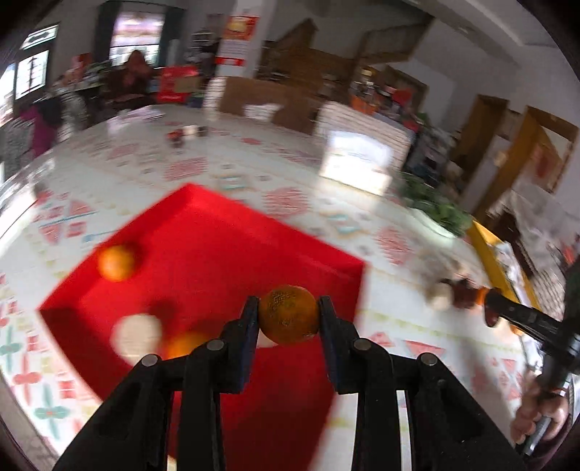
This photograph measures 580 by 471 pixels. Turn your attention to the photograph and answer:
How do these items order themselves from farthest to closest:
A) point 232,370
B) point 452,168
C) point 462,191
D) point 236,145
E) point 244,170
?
point 452,168
point 462,191
point 236,145
point 244,170
point 232,370

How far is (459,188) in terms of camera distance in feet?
8.404

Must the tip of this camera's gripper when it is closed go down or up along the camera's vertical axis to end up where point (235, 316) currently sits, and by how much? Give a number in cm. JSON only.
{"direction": "down", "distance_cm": 2.7}

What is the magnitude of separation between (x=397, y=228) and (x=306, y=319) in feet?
1.111

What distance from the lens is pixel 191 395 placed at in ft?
0.163

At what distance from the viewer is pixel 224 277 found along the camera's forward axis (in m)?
0.206

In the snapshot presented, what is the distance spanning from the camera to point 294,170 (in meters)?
0.424

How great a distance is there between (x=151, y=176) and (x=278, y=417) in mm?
359

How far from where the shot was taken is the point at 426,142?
3048 mm

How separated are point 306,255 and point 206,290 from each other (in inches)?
4.53

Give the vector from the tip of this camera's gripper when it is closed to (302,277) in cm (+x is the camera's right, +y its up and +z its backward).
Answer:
(1.5, 0.0, -10.1)

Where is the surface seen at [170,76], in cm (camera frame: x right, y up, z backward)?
(-136.9, 193.5, -174.3)

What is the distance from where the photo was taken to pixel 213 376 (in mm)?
62

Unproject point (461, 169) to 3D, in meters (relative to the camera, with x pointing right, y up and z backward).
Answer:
(2.761, 1.194, -2.638)

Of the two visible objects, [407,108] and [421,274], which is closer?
[421,274]

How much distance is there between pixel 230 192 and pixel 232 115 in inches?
20.00

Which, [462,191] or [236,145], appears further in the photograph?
[462,191]

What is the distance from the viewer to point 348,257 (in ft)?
0.751

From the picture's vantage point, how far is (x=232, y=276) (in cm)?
20.9

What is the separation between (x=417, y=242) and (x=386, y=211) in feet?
0.284

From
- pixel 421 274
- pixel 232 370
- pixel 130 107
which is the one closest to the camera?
pixel 232 370

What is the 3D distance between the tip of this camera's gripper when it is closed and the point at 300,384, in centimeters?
7.9

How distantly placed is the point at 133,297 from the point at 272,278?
0.449 feet

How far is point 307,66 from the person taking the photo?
2899mm

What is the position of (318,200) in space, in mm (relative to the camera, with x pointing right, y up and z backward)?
(49, 73, -362)

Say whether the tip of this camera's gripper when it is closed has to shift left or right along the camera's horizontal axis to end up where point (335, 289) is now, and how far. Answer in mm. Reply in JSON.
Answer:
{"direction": "right", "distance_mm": 50}

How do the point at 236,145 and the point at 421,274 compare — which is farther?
the point at 236,145
